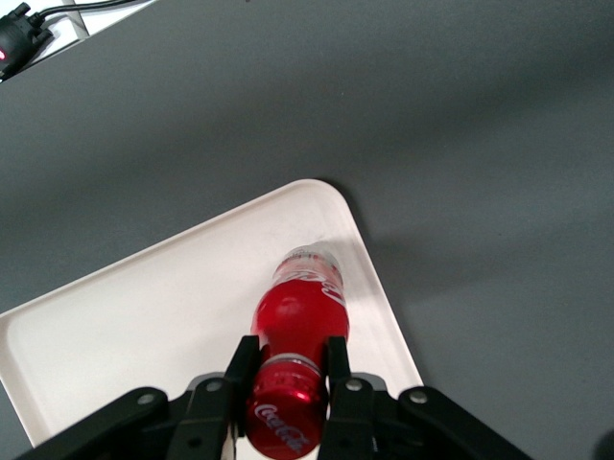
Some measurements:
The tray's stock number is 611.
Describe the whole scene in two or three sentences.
A black two-fingered gripper reaches in from the bottom of the view, with a finger on each side of a red Coca-Cola bottle. The bottle is over a pale tray with rounded corners, on a plain dark grey surface. Part of a black device with a cable shows in the top left corner.
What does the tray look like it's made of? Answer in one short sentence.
The tray looks like it's made of smooth, hard plastic.
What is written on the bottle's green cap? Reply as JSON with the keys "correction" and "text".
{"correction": "The cap is red, not green.", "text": "Coca-Cola"}
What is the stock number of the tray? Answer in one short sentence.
The tray's stock number is 611.
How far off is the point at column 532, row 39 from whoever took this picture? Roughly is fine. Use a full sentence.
The estimated depth of the point at column 532, row 39 from the camera is 27 cm.
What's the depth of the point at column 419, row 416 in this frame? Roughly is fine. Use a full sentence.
The z-distance from the camera to the point at column 419, row 416 is 9 cm.
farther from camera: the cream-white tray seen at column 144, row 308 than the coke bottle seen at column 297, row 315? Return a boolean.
true
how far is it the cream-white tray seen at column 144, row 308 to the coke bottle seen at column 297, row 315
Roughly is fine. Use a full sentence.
A straight line from the cream-white tray seen at column 144, row 308 to the coke bottle seen at column 297, row 315 would be 23 cm long.
